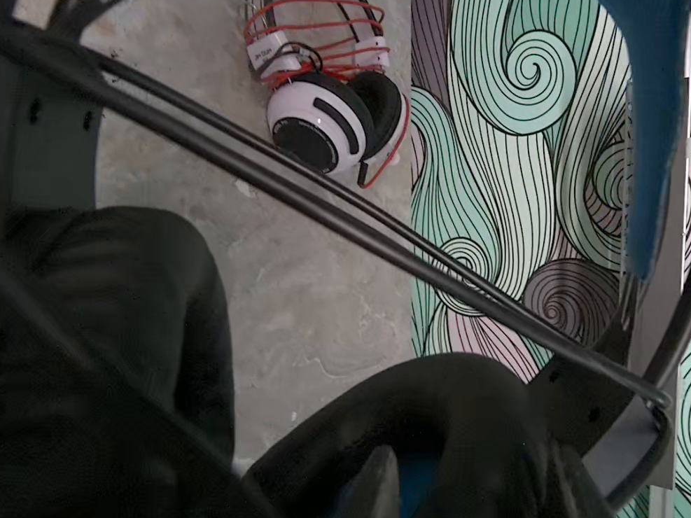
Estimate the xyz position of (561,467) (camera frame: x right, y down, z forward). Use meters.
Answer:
(0.039, 0.035, 0.082)

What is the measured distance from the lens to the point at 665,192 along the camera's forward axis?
0.109 meters

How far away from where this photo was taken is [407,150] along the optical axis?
0.714 m

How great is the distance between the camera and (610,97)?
55.6 cm

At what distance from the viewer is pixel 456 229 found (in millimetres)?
722

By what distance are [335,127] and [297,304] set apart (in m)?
0.204

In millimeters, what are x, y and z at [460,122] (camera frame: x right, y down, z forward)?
(177, -197, 693)

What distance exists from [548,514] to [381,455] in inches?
1.31

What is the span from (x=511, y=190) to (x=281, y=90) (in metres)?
0.365

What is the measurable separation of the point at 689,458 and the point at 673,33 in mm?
652

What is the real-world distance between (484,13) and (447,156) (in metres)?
0.208

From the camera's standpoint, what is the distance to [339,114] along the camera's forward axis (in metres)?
0.449

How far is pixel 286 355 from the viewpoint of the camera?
564mm

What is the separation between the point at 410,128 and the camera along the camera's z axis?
2.431 feet

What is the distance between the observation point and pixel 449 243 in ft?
2.404

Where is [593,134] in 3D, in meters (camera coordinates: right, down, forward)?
(0.338, -0.159, 0.577)

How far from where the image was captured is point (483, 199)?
0.689 meters
